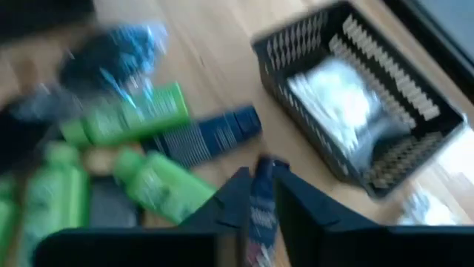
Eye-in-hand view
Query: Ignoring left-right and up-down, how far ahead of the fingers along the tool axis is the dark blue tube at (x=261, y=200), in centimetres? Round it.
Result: 6
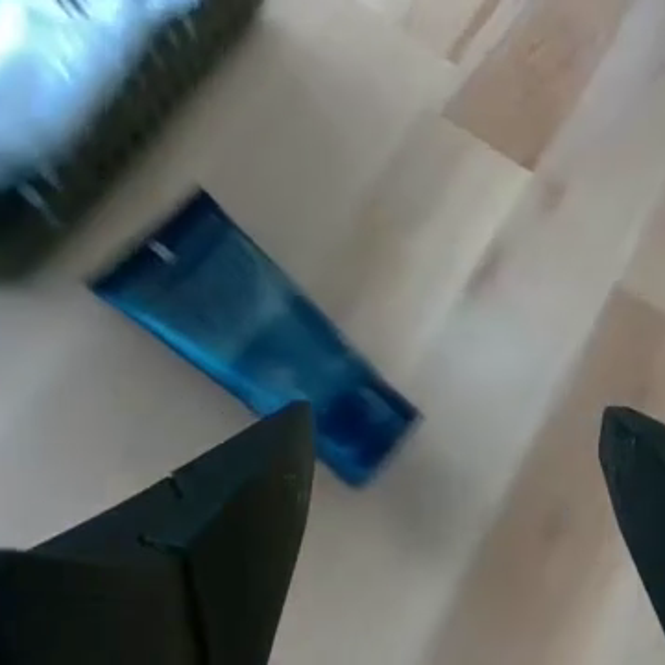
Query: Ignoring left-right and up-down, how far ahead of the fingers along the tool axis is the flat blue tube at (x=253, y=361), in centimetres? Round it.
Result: 6
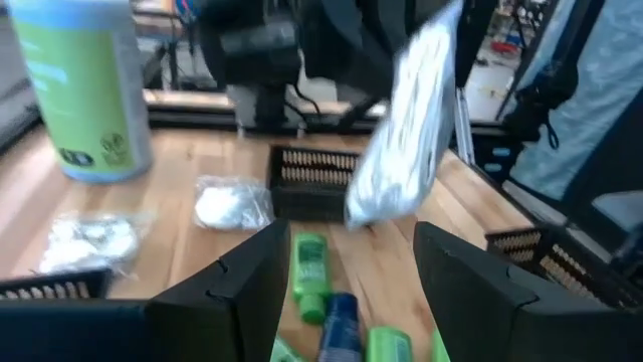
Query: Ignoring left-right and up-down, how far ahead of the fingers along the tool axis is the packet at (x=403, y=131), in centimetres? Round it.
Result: 3
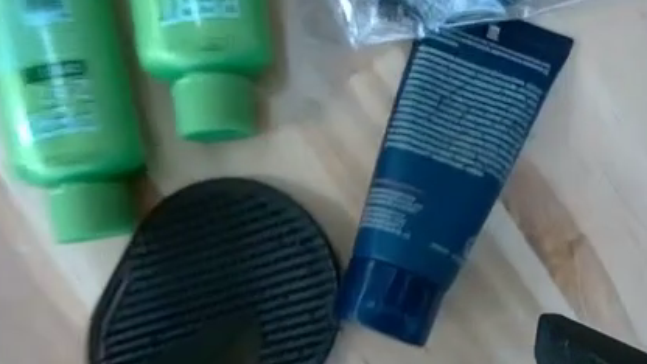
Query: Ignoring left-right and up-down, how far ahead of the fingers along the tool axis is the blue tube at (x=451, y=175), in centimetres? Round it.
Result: 5
